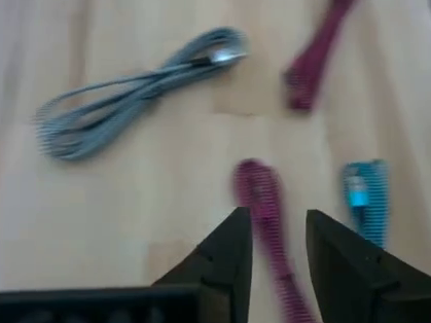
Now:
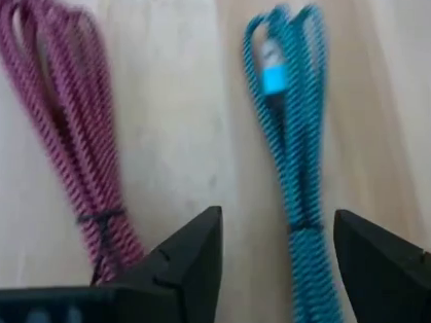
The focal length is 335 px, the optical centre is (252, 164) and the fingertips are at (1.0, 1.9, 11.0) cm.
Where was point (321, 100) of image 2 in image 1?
[387, 214]
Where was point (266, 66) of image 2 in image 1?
[353, 190]
